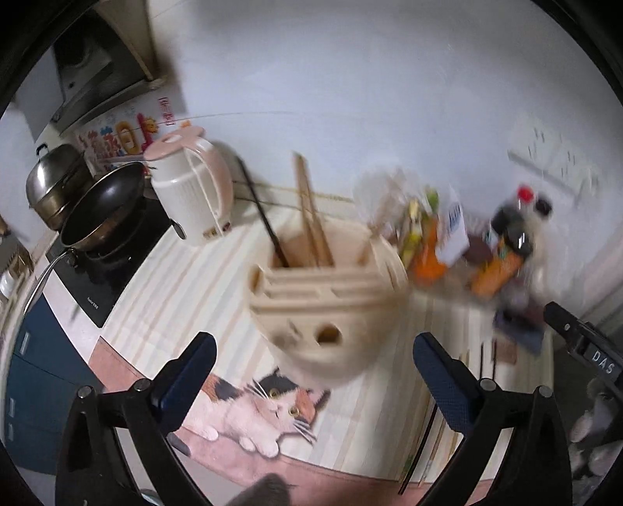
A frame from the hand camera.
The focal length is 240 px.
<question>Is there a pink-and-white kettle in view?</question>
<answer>Yes.</answer>
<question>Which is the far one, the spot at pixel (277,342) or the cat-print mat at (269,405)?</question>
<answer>The cat-print mat at (269,405).</answer>
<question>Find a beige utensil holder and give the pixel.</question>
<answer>(327,311)</answer>
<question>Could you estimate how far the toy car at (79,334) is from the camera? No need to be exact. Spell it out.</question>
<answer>Not visible.</answer>
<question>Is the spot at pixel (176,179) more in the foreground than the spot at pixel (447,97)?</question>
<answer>No.</answer>
